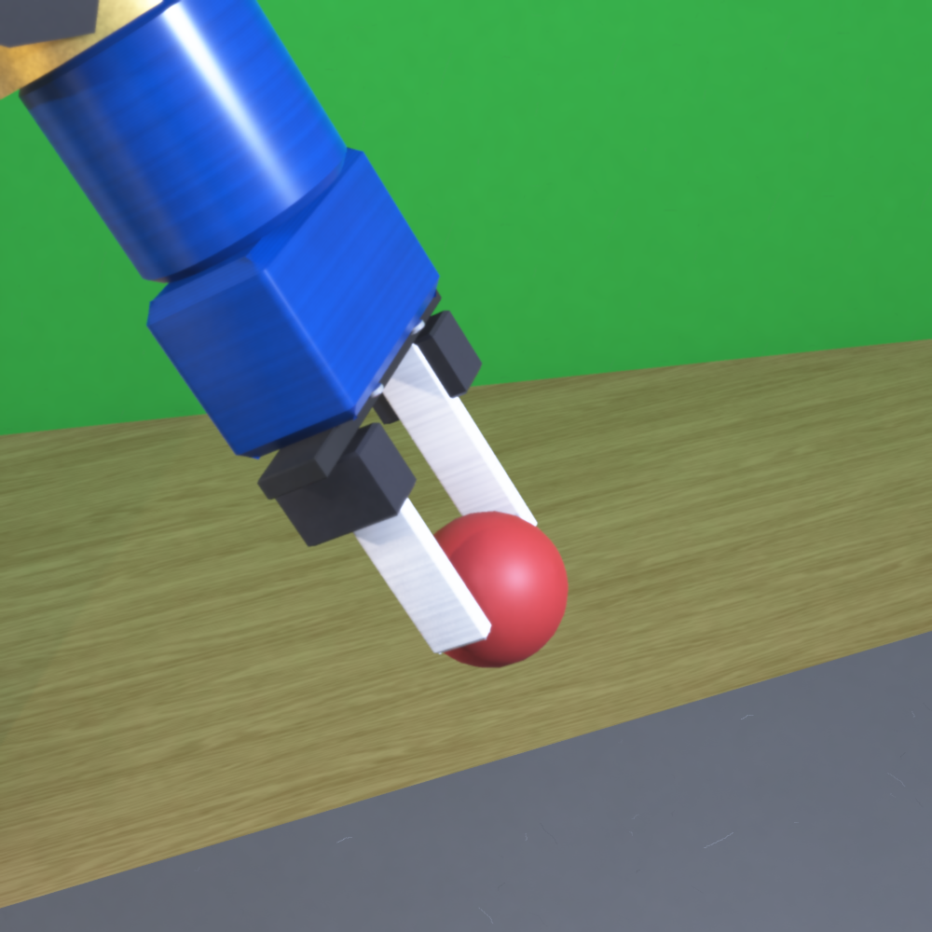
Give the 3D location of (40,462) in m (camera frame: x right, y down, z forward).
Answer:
(-0.683, -0.005, 2.941)

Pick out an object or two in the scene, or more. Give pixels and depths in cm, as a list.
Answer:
- ball (506, 584): 48.0 cm

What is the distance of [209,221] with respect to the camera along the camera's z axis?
1.405ft

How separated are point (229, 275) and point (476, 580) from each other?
0.11 m

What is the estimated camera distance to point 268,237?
435 millimetres

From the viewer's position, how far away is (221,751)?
2285 millimetres

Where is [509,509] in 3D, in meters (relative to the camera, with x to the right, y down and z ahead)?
(0.012, 0.012, 0.511)

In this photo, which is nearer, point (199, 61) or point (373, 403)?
point (199, 61)

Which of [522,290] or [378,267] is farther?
[522,290]

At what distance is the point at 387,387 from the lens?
0.50m

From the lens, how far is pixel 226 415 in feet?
1.47

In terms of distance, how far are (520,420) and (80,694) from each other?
0.96 metres

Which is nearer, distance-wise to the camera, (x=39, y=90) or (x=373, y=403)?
(x=39, y=90)

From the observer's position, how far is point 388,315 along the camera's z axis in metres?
0.46

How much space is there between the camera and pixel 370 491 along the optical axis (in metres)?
0.45

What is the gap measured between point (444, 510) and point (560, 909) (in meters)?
2.00

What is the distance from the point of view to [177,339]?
0.44 meters

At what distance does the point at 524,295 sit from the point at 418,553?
2.66m
